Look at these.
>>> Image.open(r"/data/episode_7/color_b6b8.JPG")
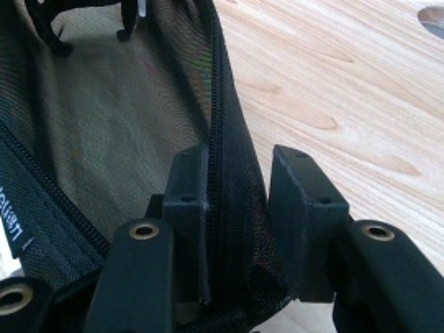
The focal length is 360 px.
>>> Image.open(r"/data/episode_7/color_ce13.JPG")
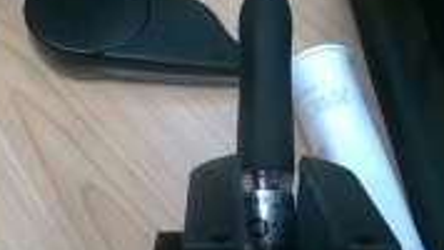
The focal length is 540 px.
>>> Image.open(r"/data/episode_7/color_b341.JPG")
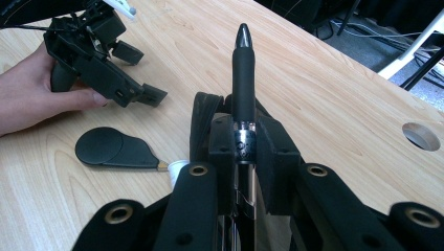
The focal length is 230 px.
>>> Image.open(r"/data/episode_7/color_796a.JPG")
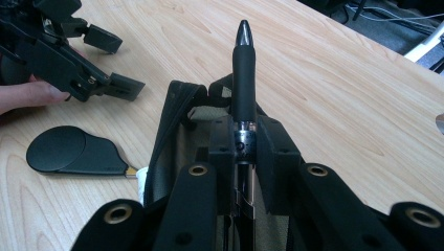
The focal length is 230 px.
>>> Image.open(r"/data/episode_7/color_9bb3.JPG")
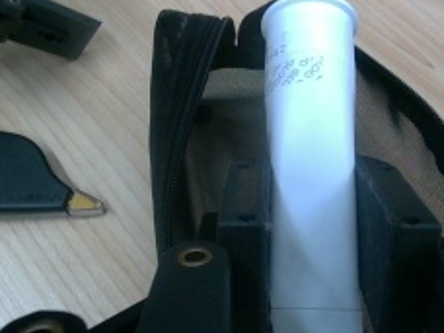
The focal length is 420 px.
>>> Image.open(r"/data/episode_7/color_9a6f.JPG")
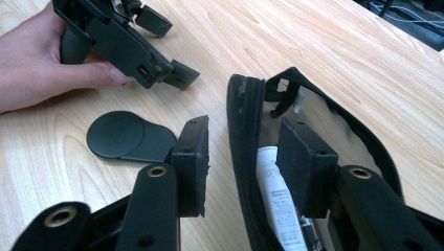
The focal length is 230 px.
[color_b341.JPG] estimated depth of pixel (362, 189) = 261 mm
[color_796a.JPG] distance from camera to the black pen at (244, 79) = 122 mm
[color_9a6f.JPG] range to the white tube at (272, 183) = 178 mm
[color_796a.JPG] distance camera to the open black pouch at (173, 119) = 155 mm
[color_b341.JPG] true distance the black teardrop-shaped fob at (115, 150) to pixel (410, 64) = 1985 mm
